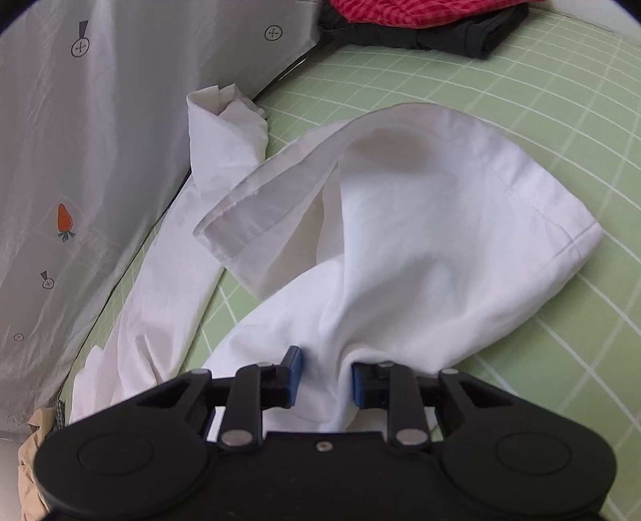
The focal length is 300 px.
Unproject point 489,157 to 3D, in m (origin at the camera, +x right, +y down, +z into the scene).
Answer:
(0.081, -0.060, 0.128)

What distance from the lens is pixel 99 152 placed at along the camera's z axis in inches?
11.96

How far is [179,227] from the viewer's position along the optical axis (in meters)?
0.345

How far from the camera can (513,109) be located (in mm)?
171

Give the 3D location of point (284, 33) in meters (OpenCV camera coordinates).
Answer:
(-0.068, -0.373, 0.344)

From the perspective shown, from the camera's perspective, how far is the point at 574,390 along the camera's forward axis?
9.7 centimetres

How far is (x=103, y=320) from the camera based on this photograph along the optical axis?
42.1 centimetres

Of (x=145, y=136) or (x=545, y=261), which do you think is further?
(x=145, y=136)

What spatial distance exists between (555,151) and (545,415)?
6.86 inches

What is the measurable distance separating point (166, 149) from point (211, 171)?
128 mm

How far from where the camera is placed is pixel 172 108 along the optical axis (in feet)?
1.113

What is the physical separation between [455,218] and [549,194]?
0.051m

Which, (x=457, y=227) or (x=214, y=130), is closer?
(x=457, y=227)

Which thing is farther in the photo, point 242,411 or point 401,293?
point 401,293

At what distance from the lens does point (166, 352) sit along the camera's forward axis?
25.2 cm

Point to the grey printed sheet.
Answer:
(80, 160)

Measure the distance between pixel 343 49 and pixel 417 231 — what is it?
400 mm

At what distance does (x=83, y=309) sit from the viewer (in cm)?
44.0
